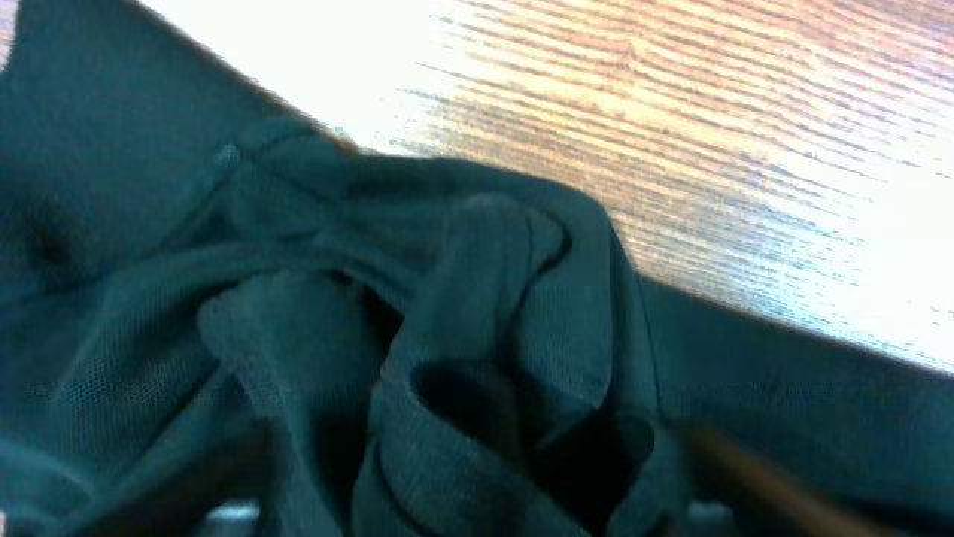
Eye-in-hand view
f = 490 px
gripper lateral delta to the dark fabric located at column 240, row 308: 2 in left.
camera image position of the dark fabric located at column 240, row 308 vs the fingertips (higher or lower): Higher.
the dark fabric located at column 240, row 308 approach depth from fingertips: 1 in.
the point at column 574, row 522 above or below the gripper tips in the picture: Below.
